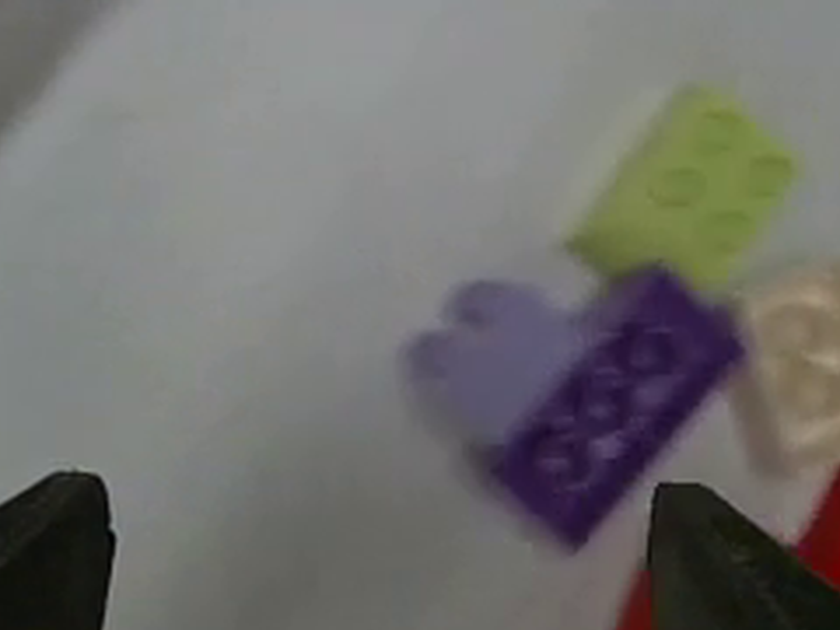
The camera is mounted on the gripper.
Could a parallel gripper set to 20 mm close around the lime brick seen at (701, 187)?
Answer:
No
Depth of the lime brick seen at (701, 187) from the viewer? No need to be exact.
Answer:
314 mm
